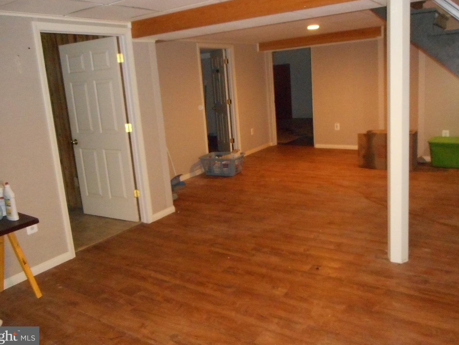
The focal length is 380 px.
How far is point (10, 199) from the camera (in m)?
2.59
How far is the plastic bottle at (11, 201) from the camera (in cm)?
262.8
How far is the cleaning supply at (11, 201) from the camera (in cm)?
262.8
